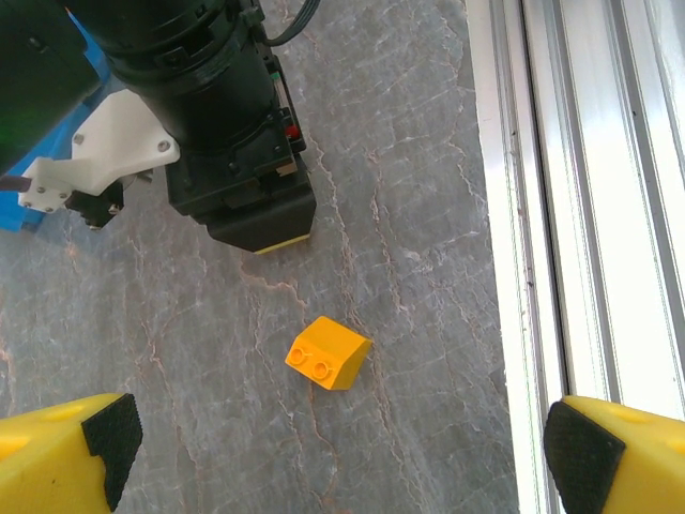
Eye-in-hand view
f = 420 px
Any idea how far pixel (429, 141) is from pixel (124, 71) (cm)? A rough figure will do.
Just about 17 cm.
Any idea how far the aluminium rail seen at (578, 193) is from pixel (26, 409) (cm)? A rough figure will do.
Just about 44 cm.
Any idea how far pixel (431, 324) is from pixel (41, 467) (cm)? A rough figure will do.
Just about 20 cm.
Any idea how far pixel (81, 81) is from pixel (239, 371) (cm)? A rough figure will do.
Just about 19 cm.
